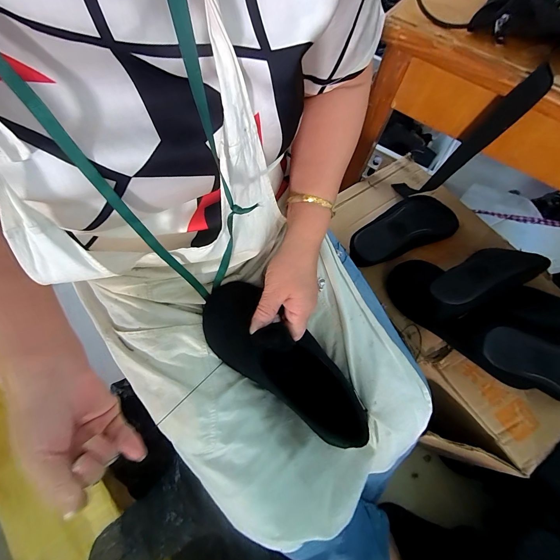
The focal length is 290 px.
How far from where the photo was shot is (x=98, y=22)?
0.127 m

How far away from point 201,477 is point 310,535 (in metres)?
0.135

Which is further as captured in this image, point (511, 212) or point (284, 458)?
point (511, 212)

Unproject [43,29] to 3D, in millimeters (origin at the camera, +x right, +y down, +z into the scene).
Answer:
(-111, -117, 125)

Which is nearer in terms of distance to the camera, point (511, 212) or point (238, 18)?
point (238, 18)

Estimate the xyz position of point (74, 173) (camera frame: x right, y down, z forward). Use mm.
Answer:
(-132, -69, 175)

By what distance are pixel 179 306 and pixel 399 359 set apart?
0.290m

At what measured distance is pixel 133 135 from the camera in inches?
7.18

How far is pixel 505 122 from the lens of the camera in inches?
15.33

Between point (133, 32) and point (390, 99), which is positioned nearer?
point (133, 32)

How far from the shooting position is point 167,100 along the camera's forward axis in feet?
0.585

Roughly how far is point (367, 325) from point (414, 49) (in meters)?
0.378

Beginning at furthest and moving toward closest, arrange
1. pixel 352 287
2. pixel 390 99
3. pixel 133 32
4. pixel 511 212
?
pixel 511 212 → pixel 390 99 → pixel 352 287 → pixel 133 32

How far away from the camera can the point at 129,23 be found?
0.132 m

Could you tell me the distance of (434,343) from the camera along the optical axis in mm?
527

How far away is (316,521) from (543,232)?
927 millimetres

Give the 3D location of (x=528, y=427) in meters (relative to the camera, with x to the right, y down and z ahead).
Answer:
(0.379, 0.225, 0.472)

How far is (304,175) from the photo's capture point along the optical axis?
32.3cm

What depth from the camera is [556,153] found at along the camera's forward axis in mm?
399

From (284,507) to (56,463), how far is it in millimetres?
237

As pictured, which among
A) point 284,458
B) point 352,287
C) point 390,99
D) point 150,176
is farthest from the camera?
point 390,99

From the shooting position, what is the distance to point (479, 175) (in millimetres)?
1048

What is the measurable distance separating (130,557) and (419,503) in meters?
0.600
